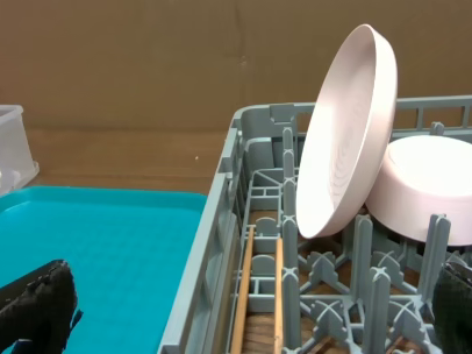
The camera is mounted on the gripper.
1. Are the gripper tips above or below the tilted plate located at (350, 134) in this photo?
Below
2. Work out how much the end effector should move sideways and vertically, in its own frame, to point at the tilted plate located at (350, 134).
Right by 3.5 inches / down by 2.6 inches
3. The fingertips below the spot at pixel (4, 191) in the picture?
Yes
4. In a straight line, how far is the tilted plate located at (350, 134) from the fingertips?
About 10.6 inches
